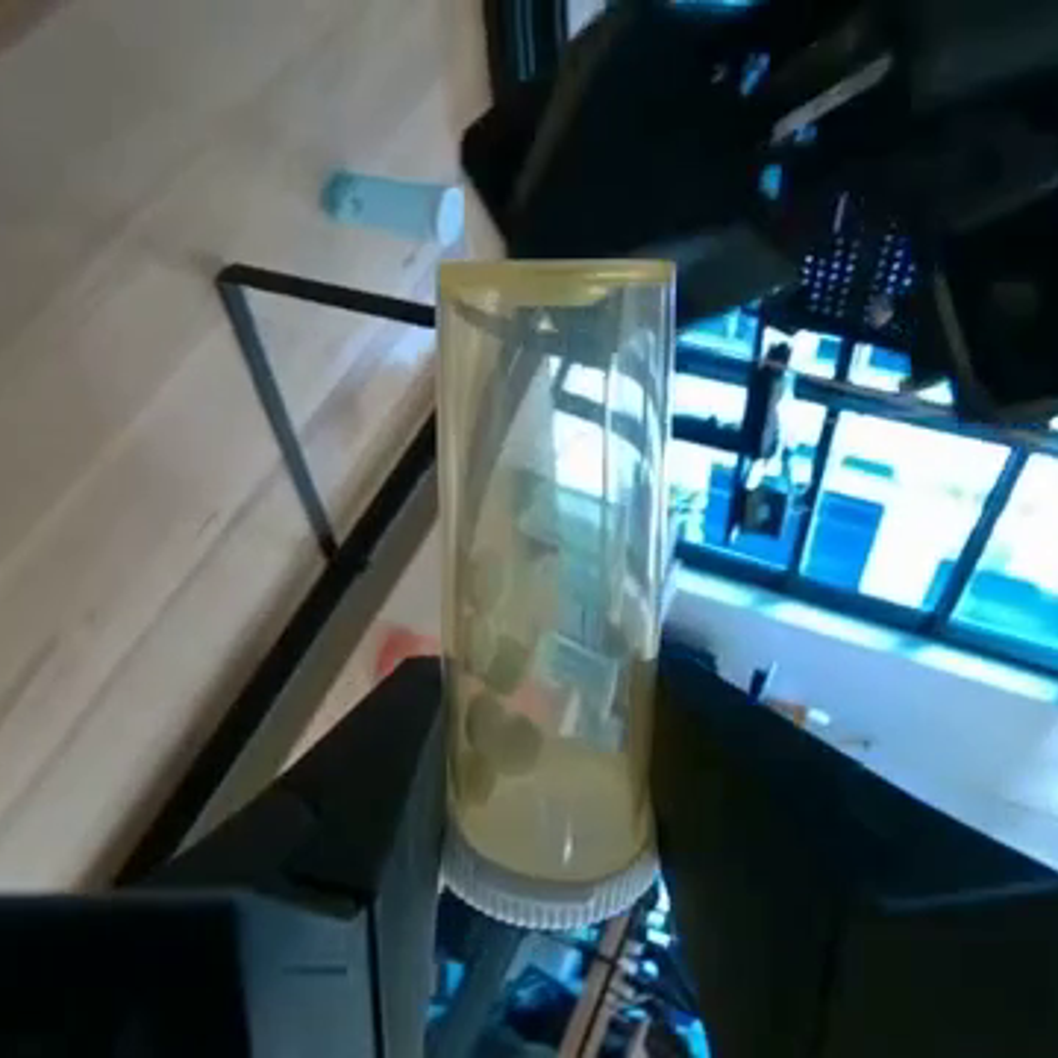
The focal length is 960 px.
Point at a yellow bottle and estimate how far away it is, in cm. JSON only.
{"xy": [551, 559], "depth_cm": 9.9}
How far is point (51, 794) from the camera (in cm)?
39.4
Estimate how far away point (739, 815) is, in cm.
7.4
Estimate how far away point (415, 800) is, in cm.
7.6
